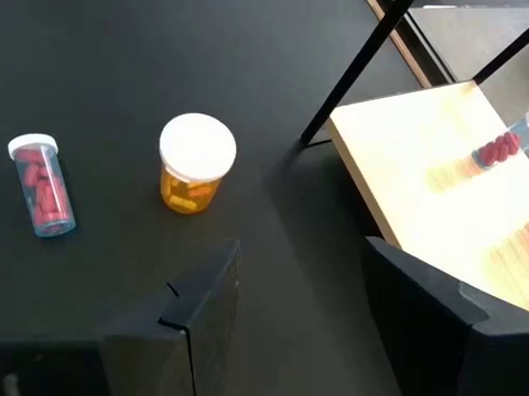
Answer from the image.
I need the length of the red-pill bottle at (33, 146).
6.6 centimetres
